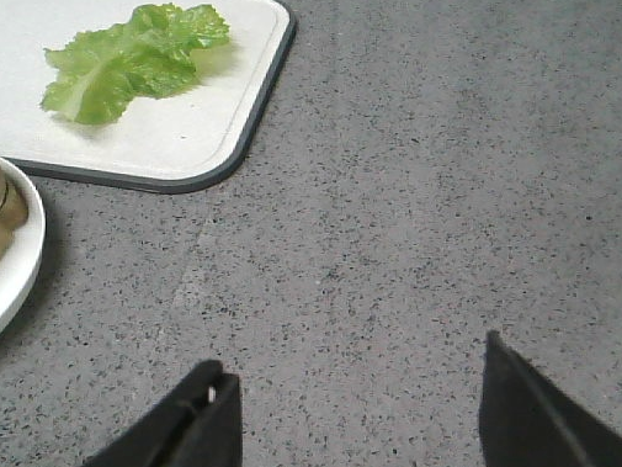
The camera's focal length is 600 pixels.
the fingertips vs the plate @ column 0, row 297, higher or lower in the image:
lower
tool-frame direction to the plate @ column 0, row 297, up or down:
down
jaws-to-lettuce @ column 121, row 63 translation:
166 mm left, 32 mm up, 353 mm forward
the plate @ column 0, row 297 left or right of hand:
left
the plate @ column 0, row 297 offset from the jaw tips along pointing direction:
187 mm
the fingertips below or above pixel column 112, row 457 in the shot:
above
